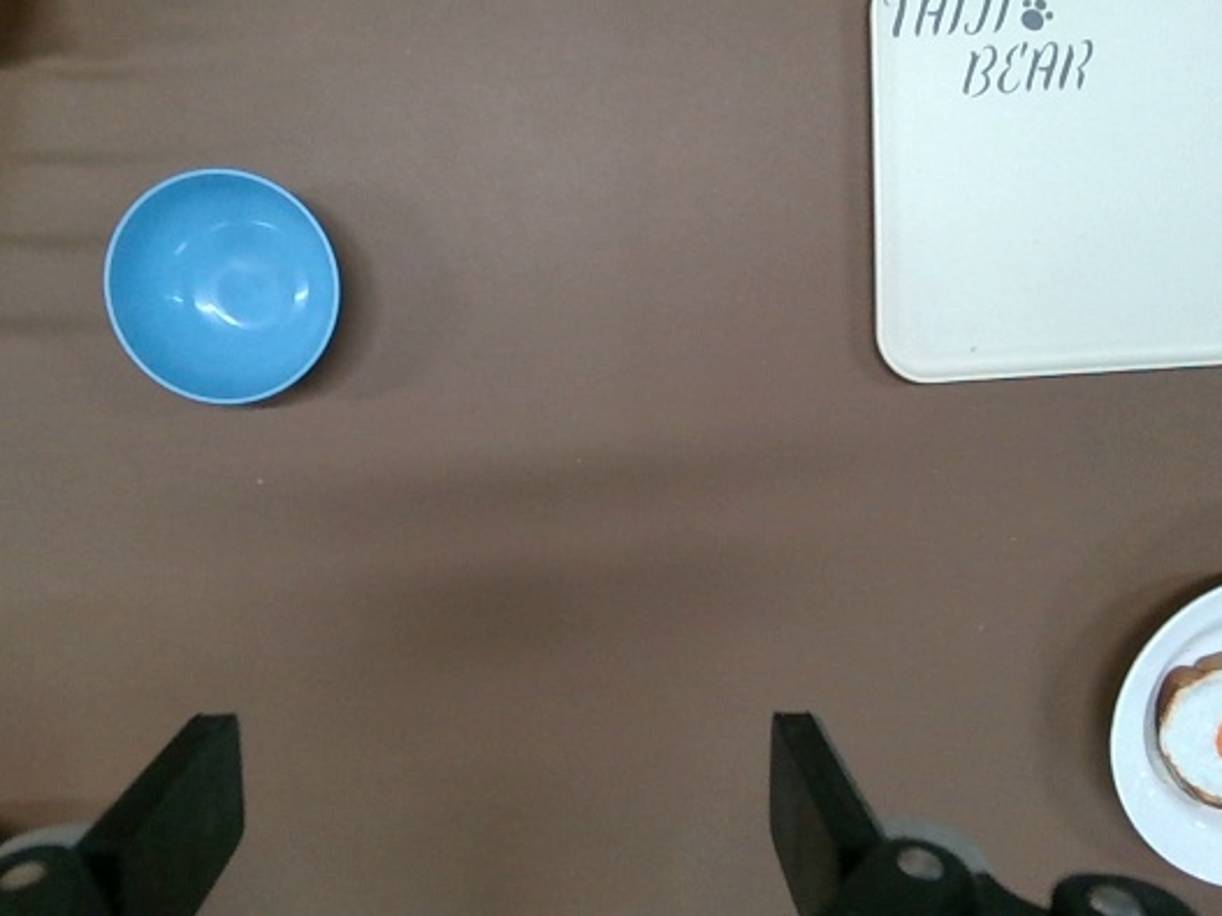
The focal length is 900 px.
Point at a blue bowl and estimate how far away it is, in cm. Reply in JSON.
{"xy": [221, 286], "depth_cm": 55.1}
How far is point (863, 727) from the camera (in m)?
0.607
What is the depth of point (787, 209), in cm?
56.5
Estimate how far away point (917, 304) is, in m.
0.573
